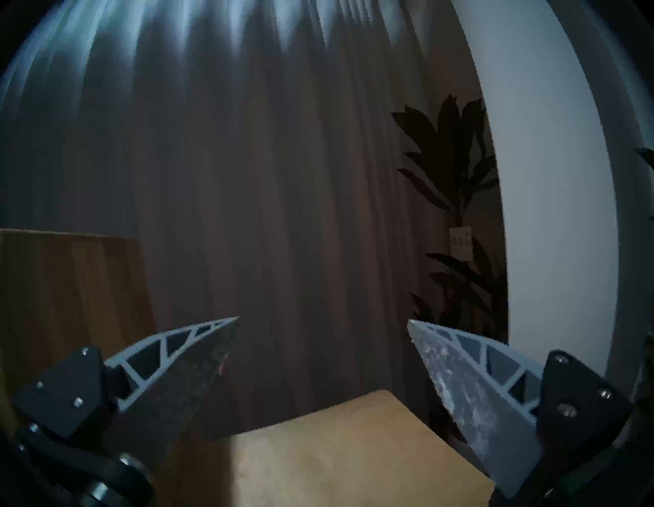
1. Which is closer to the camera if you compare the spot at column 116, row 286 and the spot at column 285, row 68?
The spot at column 116, row 286.
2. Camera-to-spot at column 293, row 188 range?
98.7 cm.
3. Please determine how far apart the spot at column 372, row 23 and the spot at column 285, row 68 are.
55.9 cm.
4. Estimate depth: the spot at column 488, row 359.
7.2 cm.
